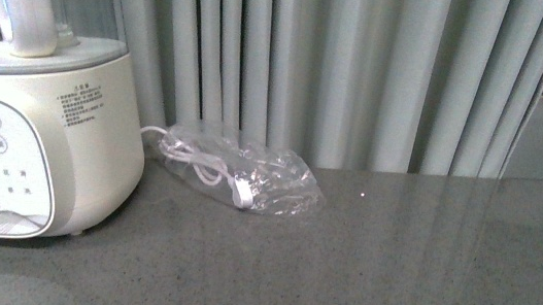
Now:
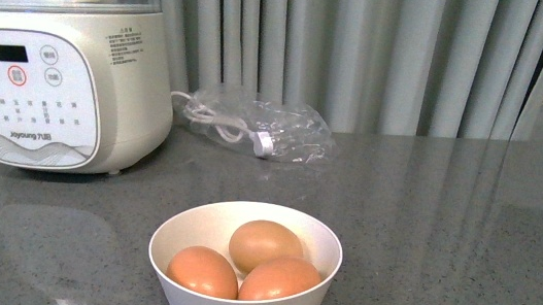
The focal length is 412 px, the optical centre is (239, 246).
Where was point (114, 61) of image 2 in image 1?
[69, 122]
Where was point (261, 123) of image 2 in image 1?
[240, 171]
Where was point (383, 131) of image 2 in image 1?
[374, 167]
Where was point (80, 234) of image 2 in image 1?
out of view
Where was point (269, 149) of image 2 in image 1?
[248, 203]
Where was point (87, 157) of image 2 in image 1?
[41, 226]
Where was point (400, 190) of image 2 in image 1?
[389, 256]
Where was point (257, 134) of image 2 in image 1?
[235, 182]
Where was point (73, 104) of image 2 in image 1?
[22, 173]
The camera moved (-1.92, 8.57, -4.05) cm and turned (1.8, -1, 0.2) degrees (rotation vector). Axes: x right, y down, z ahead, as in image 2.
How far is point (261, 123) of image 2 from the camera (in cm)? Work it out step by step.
Same point in image 1: (240, 171)
Lens distortion: small
Corrected for the turn = (240, 171) rotated by (-1.8, 1, -0.2) degrees = (247, 184)
Disparity in y = 184 - 123 = 61 px
Pixels from centre = 184 - 246 = -62 px
Depth = (focal length * move down - pixels from centre * move ahead) / disparity = (412 * 8.57 - (-62) * (-4.05)) / 61 = (3530.84 - 251.1) / 61 = 3279.74 / 61 = 53.8 cm
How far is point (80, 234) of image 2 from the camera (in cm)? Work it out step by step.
Same point in image 1: out of view, so can't triangulate
Estimated depth ≈ 35.4 cm
